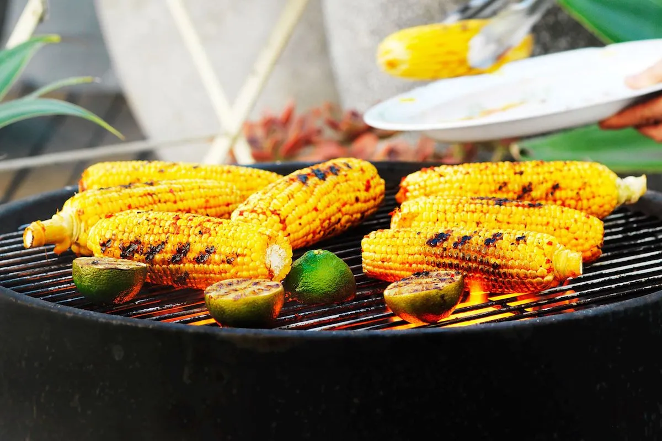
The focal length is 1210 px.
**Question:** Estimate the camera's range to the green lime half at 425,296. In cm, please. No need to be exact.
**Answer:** approximately 74 centimeters

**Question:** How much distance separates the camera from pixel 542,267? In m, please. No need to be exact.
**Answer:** approximately 0.78 meters

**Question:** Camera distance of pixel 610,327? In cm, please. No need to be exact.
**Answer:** approximately 72 centimeters

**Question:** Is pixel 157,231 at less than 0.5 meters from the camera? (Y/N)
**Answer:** N

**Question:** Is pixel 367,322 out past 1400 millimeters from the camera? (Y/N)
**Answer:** N

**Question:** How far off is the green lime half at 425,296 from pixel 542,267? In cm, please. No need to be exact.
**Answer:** approximately 9 centimeters

